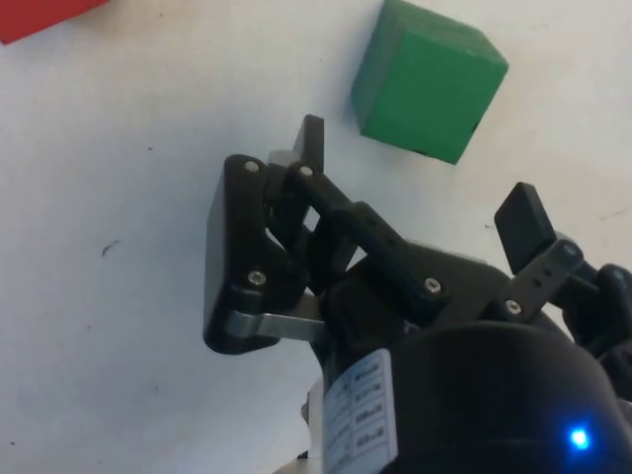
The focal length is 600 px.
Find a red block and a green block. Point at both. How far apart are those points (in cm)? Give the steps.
Red block: pixel (23, 17), depth ≈ 23.0 cm
Green block: pixel (431, 74), depth ≈ 24.3 cm
Offset in the image plane ≈ 15.9 cm
Depth offset = 24.3 - 23.0 = 1.3 cm
Straight-line distance = √(offset in the image plane² + depth offset²) = √(15.9² + 1.3²) = 16.0 cm
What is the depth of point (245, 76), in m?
0.297
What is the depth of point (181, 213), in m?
0.343
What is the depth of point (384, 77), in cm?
24.6
